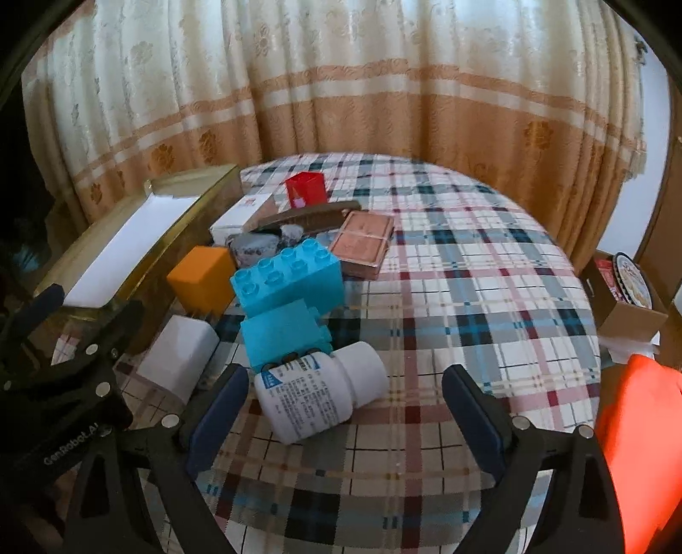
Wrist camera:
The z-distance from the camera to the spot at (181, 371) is 127 mm.
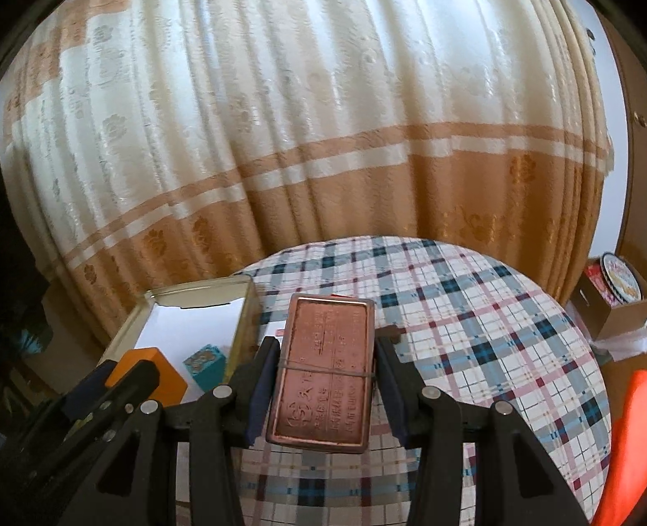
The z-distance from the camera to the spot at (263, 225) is 528 mm.
